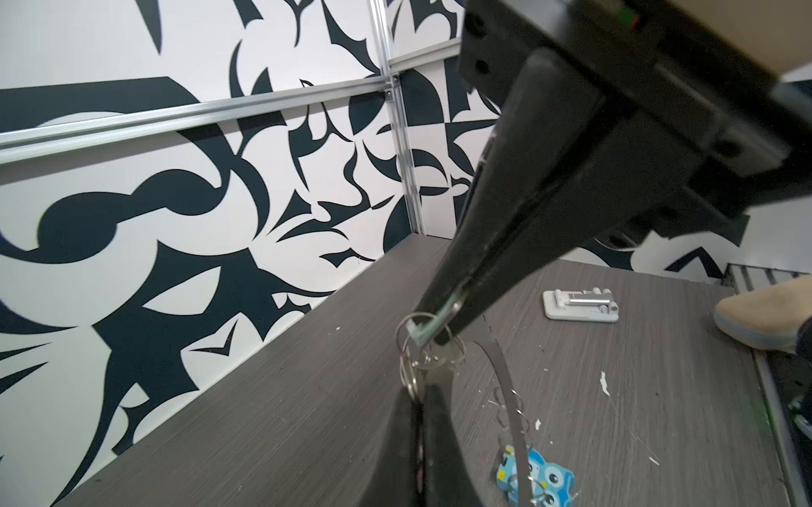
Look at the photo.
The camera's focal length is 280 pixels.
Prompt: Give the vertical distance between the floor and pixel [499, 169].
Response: ~347 millimetres.

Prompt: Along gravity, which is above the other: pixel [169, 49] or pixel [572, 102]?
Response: Pixel [169, 49].

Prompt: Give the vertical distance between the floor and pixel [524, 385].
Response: ~0 millimetres.

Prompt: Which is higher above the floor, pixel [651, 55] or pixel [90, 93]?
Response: Pixel [90, 93].

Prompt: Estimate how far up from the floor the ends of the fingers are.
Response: ~282 millimetres.

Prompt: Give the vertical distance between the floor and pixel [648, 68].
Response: ~363 millimetres.

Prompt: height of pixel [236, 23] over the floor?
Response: ~525 millimetres.

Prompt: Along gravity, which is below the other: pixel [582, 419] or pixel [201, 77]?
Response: Pixel [582, 419].

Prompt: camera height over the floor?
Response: ~368 millimetres.

